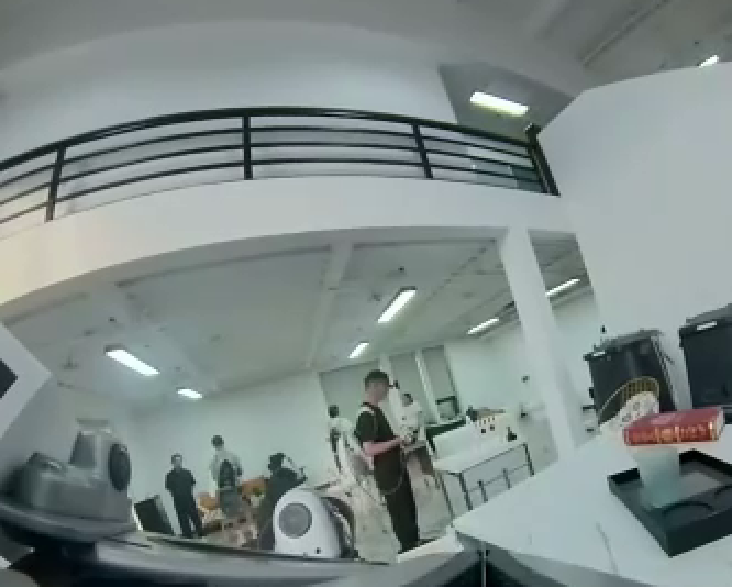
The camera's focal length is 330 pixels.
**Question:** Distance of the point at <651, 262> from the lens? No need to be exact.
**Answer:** about 7 feet

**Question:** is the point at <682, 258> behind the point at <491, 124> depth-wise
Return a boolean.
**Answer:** false

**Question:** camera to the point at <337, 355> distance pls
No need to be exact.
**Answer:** about 19 feet

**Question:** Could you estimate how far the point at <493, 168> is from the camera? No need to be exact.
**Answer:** about 11 feet

